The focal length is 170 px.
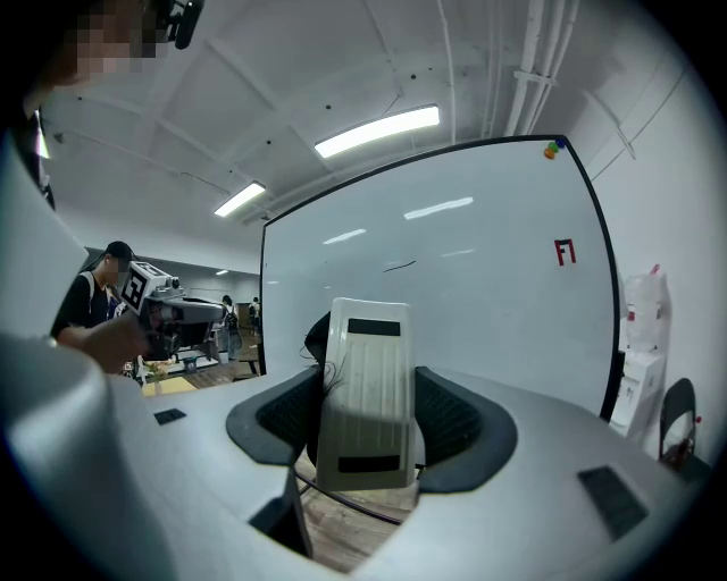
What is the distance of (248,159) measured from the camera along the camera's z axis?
2183 millimetres

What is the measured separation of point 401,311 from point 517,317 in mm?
363

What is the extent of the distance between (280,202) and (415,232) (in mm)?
3932

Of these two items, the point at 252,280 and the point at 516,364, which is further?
the point at 252,280

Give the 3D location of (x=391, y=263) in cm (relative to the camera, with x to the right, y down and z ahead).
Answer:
(6.4, -5.5, 44.4)

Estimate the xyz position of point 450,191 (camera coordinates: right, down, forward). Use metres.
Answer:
(0.213, -0.239, 0.382)

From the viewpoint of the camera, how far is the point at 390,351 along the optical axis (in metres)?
0.092

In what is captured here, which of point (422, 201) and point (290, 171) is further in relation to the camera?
point (290, 171)

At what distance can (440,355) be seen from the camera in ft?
1.203

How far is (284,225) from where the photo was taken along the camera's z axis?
2.258 ft

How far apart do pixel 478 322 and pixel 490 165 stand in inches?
15.70

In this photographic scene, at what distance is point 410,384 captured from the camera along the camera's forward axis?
0.088m

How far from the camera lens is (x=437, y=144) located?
2050mm

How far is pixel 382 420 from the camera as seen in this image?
0.263ft

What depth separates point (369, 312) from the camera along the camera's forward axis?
0.327 feet

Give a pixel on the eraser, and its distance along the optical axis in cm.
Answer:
(365, 381), 8.7 cm

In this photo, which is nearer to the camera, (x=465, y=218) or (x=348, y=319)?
(x=348, y=319)

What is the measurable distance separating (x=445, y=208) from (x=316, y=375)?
44.7 centimetres
